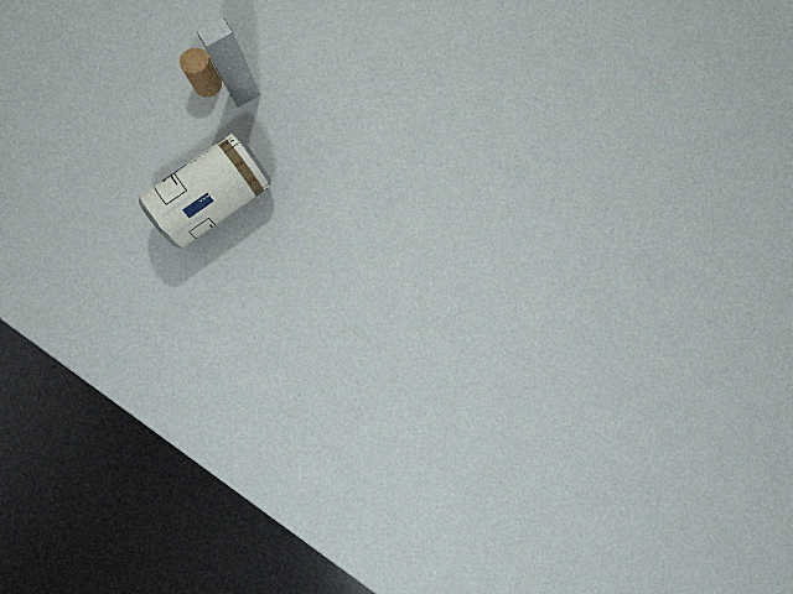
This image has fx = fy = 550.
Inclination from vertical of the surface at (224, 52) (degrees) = 0
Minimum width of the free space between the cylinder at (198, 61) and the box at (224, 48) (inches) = 0.5
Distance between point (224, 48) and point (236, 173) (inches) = 5.0
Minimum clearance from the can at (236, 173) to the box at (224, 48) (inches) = 2.3
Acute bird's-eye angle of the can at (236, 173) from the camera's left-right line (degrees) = 38
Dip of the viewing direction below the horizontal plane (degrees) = 76
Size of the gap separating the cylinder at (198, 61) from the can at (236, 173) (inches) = 3.3
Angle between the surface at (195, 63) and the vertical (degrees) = 90
